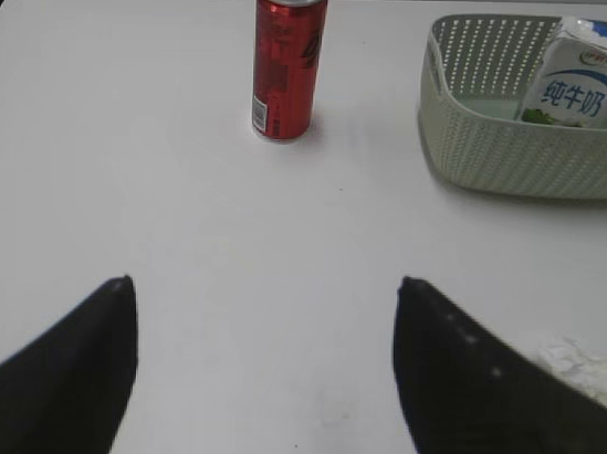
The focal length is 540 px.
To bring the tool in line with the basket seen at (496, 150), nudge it right.
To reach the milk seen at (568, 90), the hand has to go right.
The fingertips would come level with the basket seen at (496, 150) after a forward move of 302 millimetres.
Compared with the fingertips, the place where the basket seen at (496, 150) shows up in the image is higher.
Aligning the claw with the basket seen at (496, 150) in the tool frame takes 182 millimetres right and 58 millimetres down.
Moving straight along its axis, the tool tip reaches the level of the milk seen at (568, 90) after 360 millimetres.
